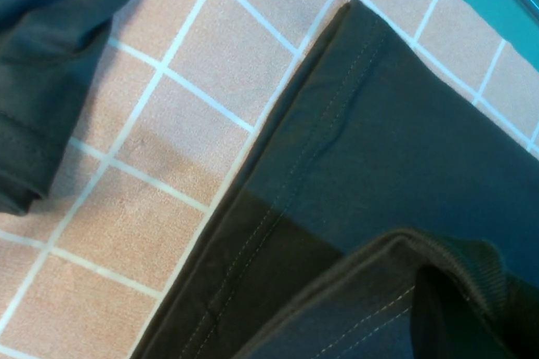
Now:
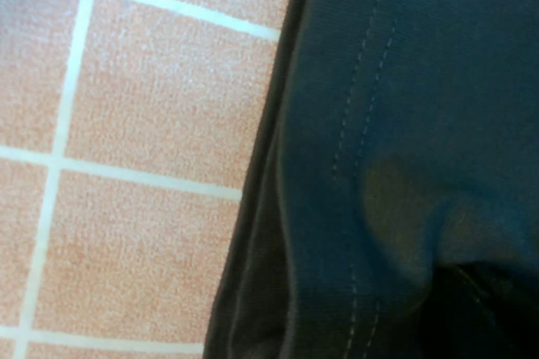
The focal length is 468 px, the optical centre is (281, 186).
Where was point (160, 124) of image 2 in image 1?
[61, 332]
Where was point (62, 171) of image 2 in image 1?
out of view
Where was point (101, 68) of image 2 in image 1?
[37, 295]
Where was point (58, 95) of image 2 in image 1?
[5, 307]
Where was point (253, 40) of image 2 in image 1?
[135, 292]
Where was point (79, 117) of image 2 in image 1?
[13, 321]
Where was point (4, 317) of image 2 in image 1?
out of view
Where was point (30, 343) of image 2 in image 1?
out of view
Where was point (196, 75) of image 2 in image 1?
[93, 307]
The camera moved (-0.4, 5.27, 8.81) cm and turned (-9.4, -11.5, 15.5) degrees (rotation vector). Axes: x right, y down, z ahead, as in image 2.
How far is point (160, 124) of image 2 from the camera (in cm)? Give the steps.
Same point in image 1: (61, 332)
Lens distortion: small
With the camera's turn undone = (61, 332) rotated by (9.4, 11.5, -15.5) degrees = (204, 281)
Parallax in y = 281 - 124 = 157 px
Pixels from centre = 281 - 186 = 95 px
Depth = (focal length · move down - pixels from centre · move ahead) / parallax = (468 · 5.27 - 95 · 8.81) / 157 = (2466.36 - 836.95) / 157 = 1629.41 / 157 = 10.4 cm
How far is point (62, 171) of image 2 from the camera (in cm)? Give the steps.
Same point in image 1: out of view, so can't triangulate
Depth ≈ 10.2 cm
